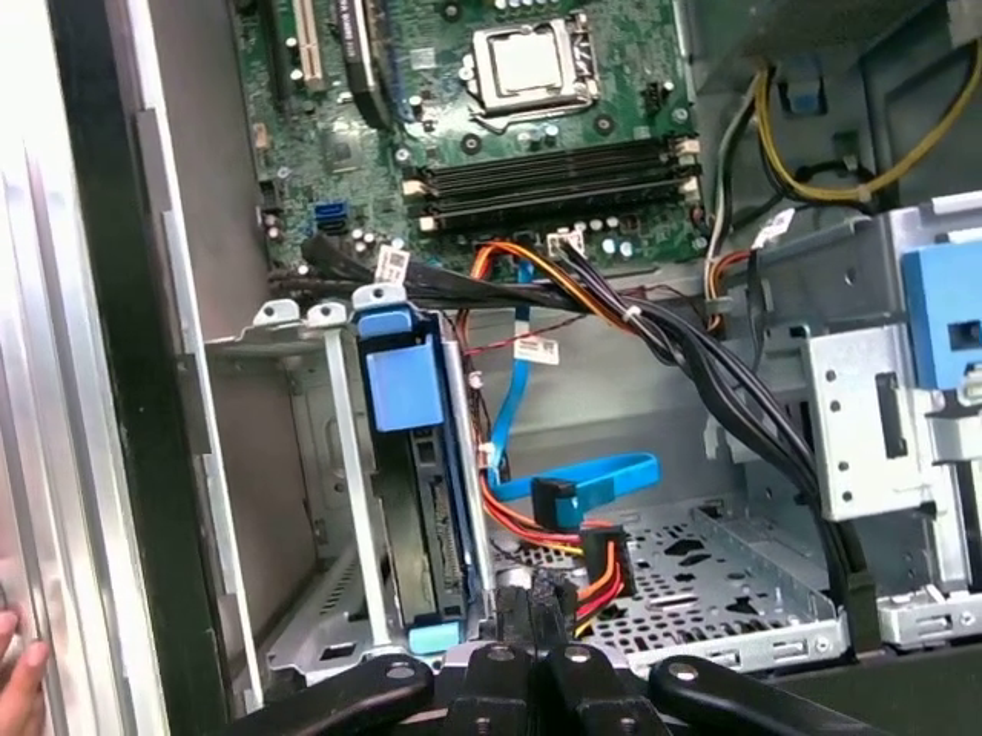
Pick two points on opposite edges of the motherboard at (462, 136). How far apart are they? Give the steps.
Physical size ≈ 24.0 cm
Edge pixels: (253, 136), (694, 136)
Apparent size = 694 − 253 = 441 px
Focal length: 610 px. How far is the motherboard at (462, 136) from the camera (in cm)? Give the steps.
Depth = focal length × physical size ÷ apparent size = 610 × 24.0 ÷ 441 = 33.2 cm
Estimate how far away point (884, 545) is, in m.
0.223
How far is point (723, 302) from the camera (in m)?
0.309
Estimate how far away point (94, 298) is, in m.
0.180
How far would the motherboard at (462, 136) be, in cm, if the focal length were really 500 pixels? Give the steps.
Depth = focal length × physical size ÷ apparent size = 500 × 24.0 ÷ 441 = 27.2 cm
